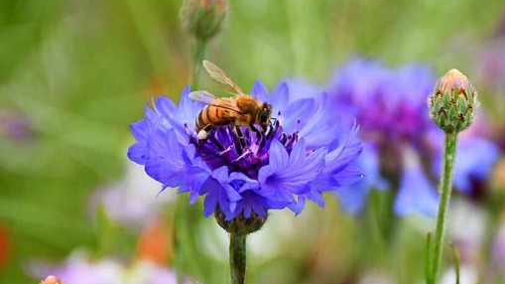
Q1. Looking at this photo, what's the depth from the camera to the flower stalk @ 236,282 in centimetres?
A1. 23.5 cm.

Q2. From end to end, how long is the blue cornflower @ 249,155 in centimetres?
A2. 3.5 cm.

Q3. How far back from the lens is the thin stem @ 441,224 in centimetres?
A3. 23.3 cm.

